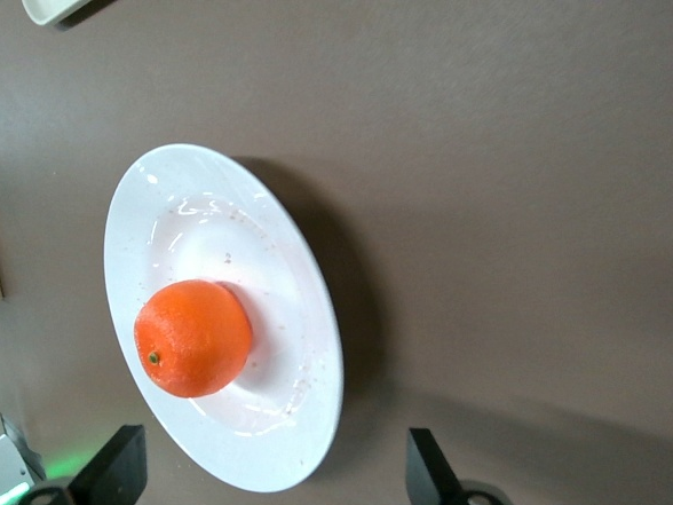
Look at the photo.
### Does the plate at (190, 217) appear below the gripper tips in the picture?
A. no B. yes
A

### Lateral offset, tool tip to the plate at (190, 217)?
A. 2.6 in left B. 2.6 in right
A

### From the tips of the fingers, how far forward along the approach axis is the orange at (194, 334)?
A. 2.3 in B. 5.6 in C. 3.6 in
C

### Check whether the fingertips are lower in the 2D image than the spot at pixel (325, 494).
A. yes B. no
B

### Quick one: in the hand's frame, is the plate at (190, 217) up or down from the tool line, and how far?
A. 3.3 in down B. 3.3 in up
B

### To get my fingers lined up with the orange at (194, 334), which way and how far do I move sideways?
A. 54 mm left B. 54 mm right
A

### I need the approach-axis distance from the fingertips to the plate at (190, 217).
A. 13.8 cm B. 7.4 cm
A

